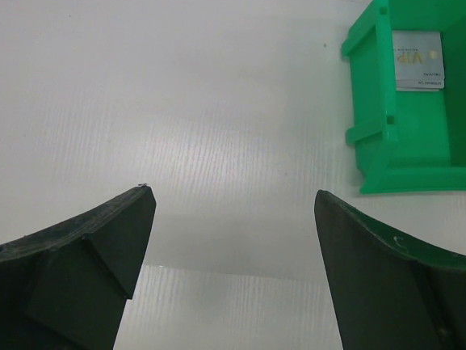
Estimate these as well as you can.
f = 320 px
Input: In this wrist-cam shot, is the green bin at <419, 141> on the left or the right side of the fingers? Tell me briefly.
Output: Compared with the jaws, the green bin at <419, 141> is off to the right.
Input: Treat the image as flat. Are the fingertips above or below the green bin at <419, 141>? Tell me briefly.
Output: The fingertips appear below the green bin at <419, 141> in the image.
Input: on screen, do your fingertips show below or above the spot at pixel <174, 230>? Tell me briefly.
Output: In the camera image, the fingertips are above the spot at pixel <174, 230>.
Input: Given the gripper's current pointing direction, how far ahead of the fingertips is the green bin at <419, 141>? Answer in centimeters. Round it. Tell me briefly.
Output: The axial distance from the jaws to the green bin at <419, 141> is 13 cm.
